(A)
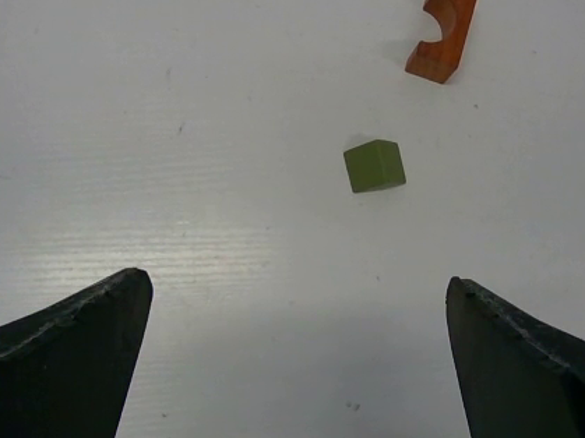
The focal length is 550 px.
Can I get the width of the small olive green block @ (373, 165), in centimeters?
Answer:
3.7
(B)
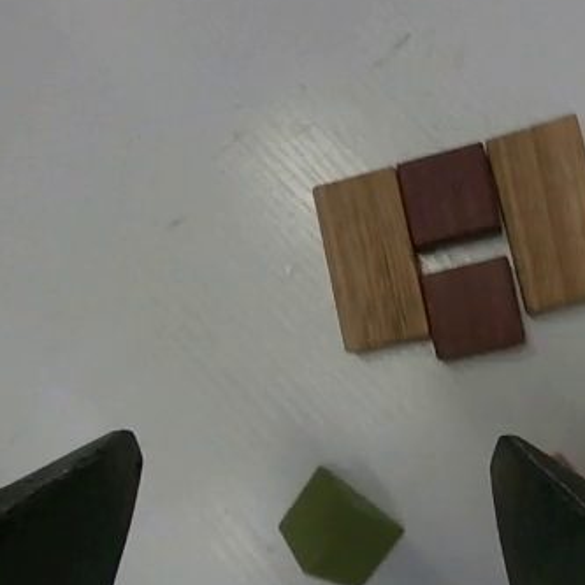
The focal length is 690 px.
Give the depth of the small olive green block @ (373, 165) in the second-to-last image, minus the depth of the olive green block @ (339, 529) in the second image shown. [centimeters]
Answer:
12.1
